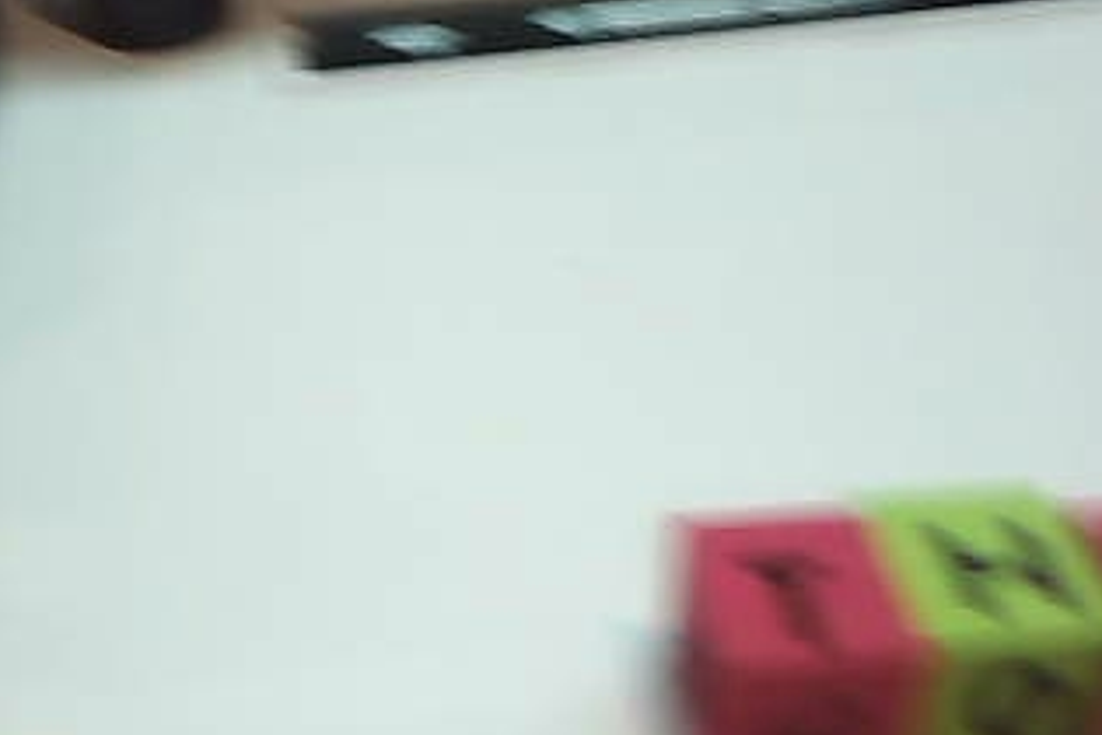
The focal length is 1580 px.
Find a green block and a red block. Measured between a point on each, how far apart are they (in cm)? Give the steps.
Green block: pixel (995, 572), depth ≈ 40.2 cm
Red block: pixel (809, 666), depth ≈ 38.4 cm
Gap across the image ≈ 5.6 cm
Depth gap = 40.2 − 38.4 = 1.8 cm
Distance = √(gap across the image² + depth gap²) = √(5.6² + 1.8²) = 5.9 cm
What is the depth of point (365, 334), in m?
0.572
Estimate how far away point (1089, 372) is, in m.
0.535
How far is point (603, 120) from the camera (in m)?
0.678
